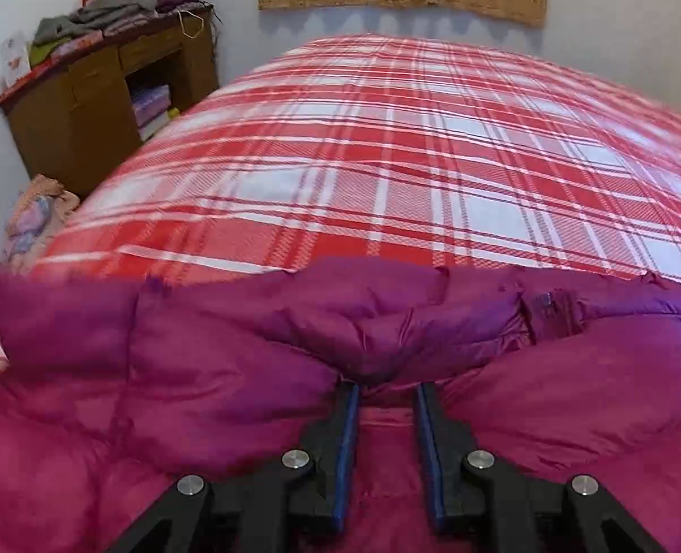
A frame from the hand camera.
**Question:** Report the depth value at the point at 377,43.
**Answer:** 74.2 centimeters

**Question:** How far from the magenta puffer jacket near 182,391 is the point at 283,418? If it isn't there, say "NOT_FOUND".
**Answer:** 3.6 centimeters

